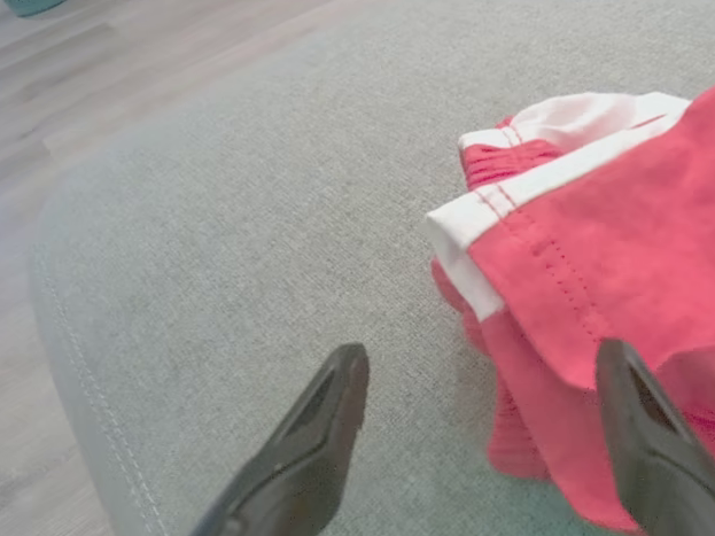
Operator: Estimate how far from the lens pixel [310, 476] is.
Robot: Around 8.0 cm.
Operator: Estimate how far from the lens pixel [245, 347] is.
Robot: Around 25.1 cm.
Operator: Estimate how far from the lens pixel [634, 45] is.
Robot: Around 31.2 cm.
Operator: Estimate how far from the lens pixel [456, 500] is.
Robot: Around 16.8 cm.
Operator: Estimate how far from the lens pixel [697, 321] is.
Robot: Around 11.2 cm.
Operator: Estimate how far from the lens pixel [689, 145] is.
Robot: Around 13.7 cm.
